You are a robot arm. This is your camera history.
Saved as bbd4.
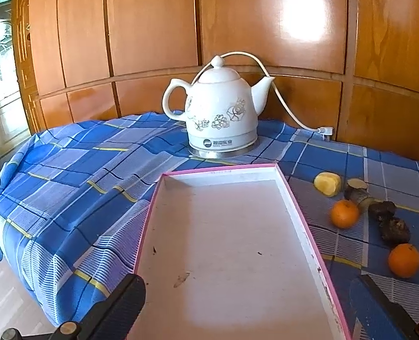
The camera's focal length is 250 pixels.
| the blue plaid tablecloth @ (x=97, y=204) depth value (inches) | 14.4 |
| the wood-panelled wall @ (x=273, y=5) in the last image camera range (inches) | 18.9 |
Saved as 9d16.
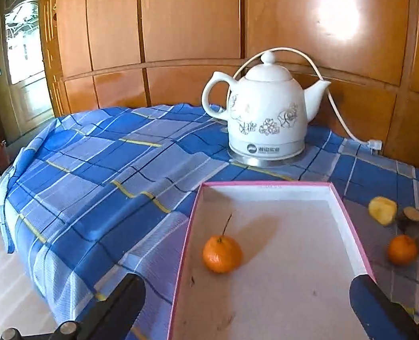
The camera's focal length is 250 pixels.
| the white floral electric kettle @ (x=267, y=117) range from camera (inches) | 15.3 |
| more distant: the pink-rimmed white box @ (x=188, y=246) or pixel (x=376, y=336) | pink-rimmed white box @ (x=188, y=246) |
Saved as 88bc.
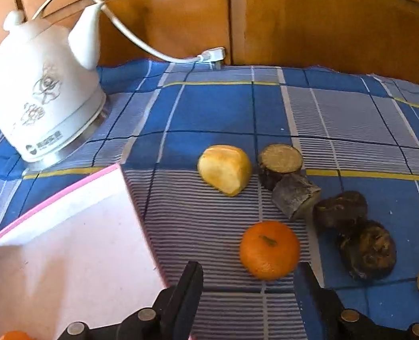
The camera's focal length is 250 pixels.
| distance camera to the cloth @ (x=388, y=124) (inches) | 9.9 |
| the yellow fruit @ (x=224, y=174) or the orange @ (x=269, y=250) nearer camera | orange |
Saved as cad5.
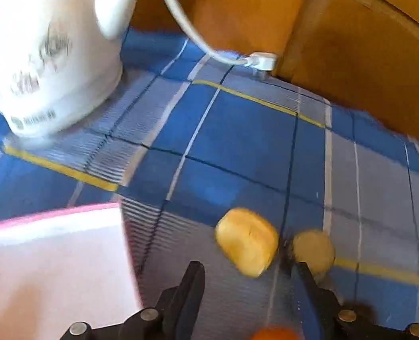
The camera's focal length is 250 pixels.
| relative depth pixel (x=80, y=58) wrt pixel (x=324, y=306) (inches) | 4.0 |
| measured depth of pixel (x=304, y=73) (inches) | 12.1 |
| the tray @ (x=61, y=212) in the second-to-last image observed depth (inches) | 7.7 |
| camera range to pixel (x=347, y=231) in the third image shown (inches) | 5.9 |
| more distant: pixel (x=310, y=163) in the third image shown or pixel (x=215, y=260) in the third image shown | pixel (x=310, y=163) in the third image shown |
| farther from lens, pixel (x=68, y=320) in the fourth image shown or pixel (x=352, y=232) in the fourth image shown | pixel (x=352, y=232) in the fourth image shown |
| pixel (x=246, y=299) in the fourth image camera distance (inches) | 6.0 |
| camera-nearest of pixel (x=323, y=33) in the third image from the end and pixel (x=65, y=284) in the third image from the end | pixel (x=65, y=284) in the third image from the end |
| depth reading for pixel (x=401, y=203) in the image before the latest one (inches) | 7.1 |
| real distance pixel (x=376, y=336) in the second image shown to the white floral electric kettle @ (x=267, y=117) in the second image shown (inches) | 14.3 |
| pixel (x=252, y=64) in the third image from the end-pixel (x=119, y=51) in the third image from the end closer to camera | pixel (x=252, y=64) in the third image from the end |
